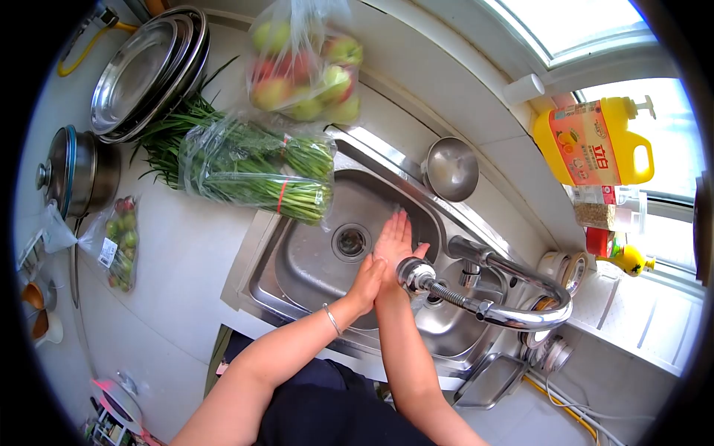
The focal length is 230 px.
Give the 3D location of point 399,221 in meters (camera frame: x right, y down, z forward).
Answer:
(0.073, -0.014, 0.473)

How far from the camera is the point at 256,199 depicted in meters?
0.327

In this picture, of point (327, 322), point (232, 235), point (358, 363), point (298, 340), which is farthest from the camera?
point (358, 363)

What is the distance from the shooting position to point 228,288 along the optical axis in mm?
387

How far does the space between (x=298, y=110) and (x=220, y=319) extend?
17.25 inches

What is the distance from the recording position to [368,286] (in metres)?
0.372

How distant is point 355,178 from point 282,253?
10.25 inches

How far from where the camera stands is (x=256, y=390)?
0.213 m

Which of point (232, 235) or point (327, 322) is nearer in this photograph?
point (327, 322)

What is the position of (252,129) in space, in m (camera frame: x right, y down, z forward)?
(-0.177, -0.158, 0.307)

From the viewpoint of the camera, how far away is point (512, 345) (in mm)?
645

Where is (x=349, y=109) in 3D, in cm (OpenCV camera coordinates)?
(-2.4, -19.7, 34.2)

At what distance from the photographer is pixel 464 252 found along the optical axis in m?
0.461

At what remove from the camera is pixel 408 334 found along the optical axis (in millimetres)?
351

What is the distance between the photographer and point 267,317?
0.410 m

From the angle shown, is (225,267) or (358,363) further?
(358,363)

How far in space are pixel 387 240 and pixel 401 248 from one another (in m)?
0.030

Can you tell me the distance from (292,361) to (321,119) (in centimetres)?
39.1

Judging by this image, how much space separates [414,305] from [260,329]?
0.354 metres

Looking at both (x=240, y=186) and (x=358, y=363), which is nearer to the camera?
(x=240, y=186)

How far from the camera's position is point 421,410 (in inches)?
10.38

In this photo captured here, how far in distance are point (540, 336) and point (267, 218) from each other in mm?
850

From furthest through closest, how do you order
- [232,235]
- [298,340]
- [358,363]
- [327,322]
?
[358,363], [232,235], [327,322], [298,340]
